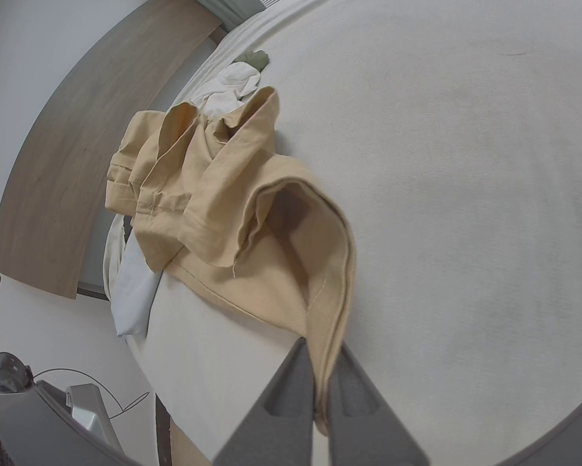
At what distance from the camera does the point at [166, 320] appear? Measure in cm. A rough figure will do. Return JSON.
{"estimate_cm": 25}
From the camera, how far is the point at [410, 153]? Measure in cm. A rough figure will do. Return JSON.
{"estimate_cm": 12}
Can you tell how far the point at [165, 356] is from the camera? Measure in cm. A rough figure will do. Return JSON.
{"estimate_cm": 23}
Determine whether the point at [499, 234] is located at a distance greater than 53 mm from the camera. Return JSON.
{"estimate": true}
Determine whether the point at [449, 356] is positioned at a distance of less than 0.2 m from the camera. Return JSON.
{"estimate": true}
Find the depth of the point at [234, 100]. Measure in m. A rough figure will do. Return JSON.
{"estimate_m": 0.28}
